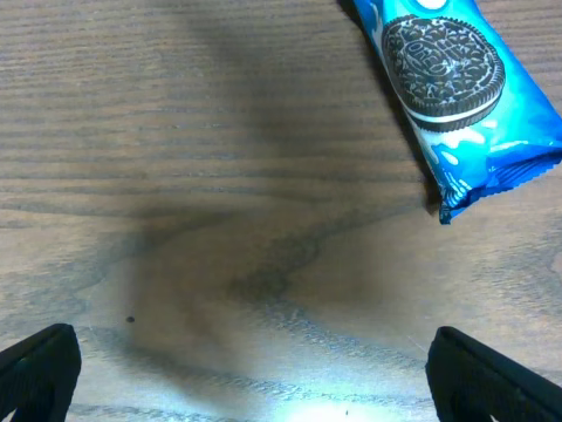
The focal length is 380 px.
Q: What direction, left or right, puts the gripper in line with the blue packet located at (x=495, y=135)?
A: Confirmed: right.
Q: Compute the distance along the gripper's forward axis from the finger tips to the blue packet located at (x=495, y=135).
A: Looks like 0.055 metres.
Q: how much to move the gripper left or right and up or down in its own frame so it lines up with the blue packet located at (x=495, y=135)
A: The gripper should go 0.084 metres to the right and 0.039 metres up.
